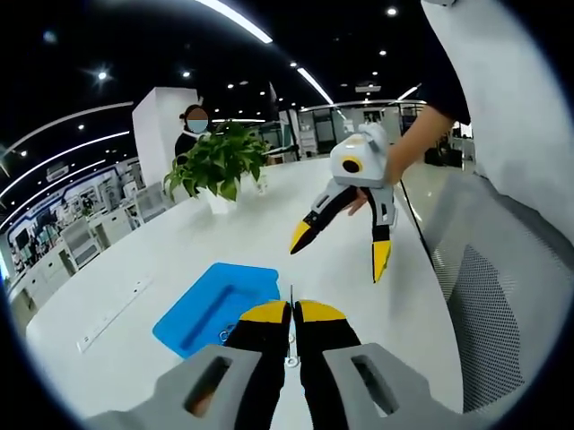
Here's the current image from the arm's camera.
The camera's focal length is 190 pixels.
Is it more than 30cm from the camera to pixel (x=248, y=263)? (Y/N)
Y
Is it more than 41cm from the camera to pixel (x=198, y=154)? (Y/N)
Y
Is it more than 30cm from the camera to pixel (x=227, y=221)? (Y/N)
Y
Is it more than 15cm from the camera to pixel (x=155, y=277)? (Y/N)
Y
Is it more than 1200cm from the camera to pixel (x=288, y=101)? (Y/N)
N
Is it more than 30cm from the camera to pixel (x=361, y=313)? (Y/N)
N
